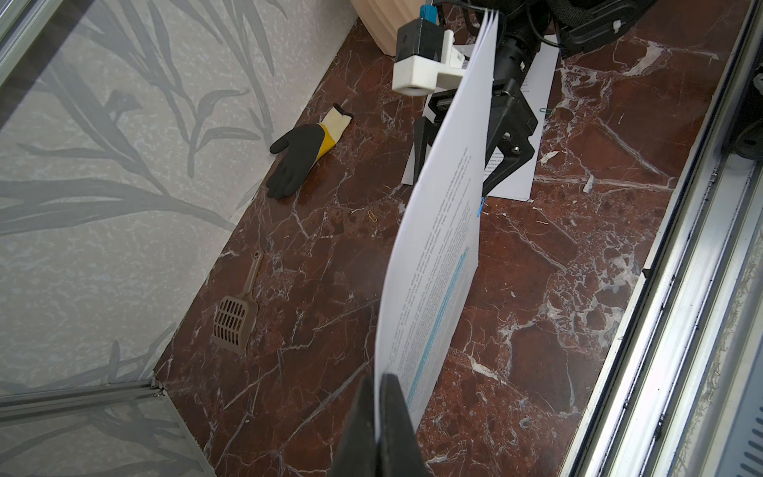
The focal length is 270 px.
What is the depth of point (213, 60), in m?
0.517
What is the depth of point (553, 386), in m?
0.333
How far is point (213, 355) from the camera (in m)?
0.551
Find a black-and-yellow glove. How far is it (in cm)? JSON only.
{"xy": [308, 140], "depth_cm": 58.9}
